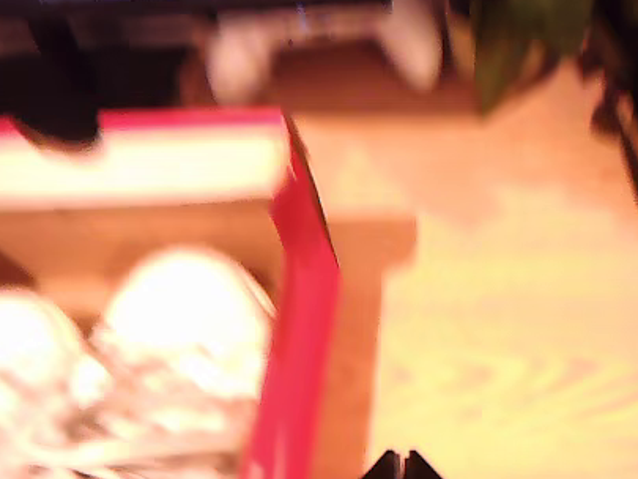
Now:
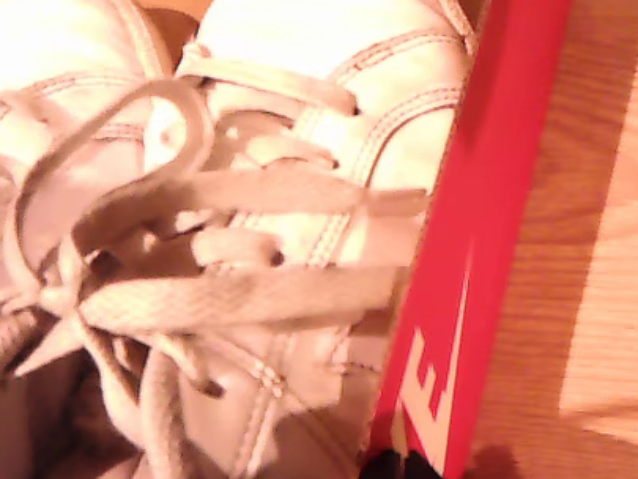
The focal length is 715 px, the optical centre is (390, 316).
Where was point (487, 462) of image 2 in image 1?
out of view
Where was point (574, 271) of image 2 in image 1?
[370, 436]
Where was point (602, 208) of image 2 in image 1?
[381, 396]
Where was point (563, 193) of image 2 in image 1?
[357, 391]
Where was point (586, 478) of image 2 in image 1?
out of view
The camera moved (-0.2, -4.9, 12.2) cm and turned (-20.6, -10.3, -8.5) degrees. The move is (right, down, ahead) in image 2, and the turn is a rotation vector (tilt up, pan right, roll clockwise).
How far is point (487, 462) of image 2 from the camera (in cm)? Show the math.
In image 1: out of view, so can't triangulate
Depth by eye ≈ 20.0 cm
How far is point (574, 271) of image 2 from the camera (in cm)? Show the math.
In image 1: (370, 436)
Lens distortion: small
With the camera's turn undone = (370, 436) rotated by (20.6, 10.3, 8.5) degrees = (502, 182)
Parallax in y = 182 - 271 = -89 px
Pixels from centre = 182 - 316 = -134 px
Depth = (focal length * move down - pixels from centre * move ahead) / parallax = (715 * (-4.9) - (-134) * 12.2) / (-89) = (-3503.5 - (-1634.8)) / (-89) = -1868.7 / (-89) = 21.0 cm
